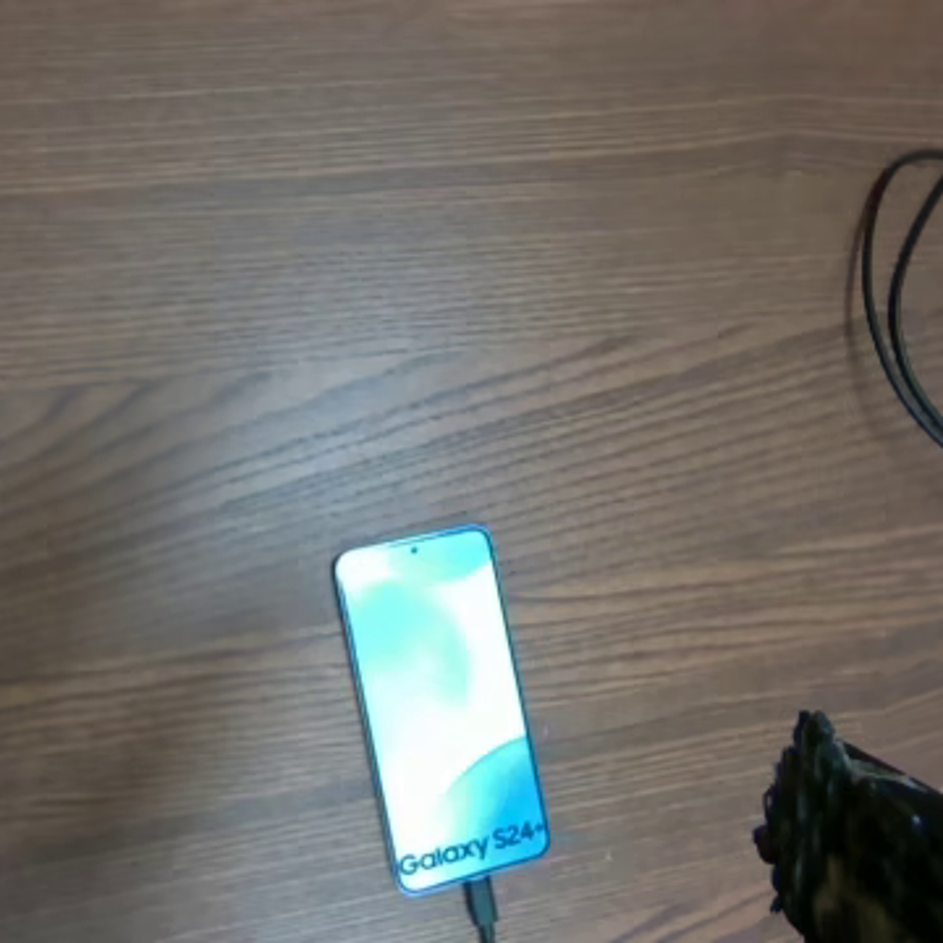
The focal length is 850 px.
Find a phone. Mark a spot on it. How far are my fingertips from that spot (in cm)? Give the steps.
Where the fingertips would meet: at (375, 774), depth ≈ 9.5 cm
Phone: at (438, 682), depth ≈ 39.2 cm
Ahead = object depth - fingertip depth = 39.2 - 9.5 = 29.7 cm
Right of the fingertips ≈ 2.6 cm
Down from the fingertips ≈ 6.2 cm
Total distance = sqrt(ahead^2 + right^2 + down^2) = sqrt(29.7^2 + 2.6^2 + 6.2^2) = 30.5 cm
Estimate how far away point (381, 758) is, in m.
0.39
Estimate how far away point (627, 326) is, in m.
0.43
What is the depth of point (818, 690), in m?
0.44
